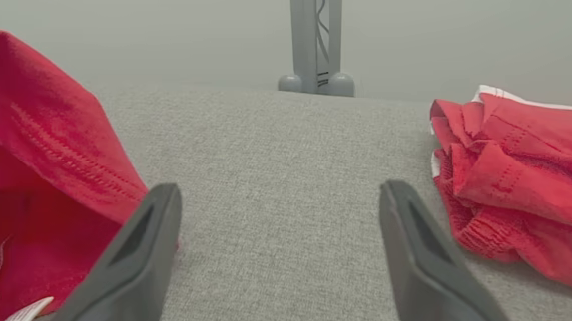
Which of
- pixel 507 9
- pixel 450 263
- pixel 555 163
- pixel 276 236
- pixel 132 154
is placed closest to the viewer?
pixel 450 263

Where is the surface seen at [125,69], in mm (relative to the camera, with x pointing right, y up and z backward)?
(-269, 152, -808)

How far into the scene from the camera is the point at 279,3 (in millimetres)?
693

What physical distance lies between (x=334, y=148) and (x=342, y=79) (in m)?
0.423

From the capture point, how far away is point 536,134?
0.229 metres

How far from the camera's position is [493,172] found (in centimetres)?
21.6

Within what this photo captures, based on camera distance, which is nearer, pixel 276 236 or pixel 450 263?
pixel 450 263

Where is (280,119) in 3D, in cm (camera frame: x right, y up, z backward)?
(-0.6, 3.3, -38.7)

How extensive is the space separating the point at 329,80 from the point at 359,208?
497 millimetres

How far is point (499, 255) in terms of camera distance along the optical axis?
234 millimetres

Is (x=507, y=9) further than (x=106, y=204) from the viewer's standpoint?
Yes

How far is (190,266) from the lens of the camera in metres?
0.246

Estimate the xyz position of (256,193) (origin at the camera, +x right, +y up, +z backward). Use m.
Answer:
(-0.019, -0.020, -0.295)

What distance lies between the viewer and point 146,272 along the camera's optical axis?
8.1 centimetres

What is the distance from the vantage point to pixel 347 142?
0.349 metres

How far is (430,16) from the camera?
669 mm

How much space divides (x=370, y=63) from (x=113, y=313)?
69.2 cm

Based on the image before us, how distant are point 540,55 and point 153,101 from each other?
1.727ft

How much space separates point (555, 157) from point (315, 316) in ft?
0.425

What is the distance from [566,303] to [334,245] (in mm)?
108

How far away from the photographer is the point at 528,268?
0.240 meters

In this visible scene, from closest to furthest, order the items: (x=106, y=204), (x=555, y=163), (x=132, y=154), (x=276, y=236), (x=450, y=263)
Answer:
(x=450, y=263) < (x=106, y=204) < (x=555, y=163) < (x=276, y=236) < (x=132, y=154)

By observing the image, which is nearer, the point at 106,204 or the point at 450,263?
the point at 450,263
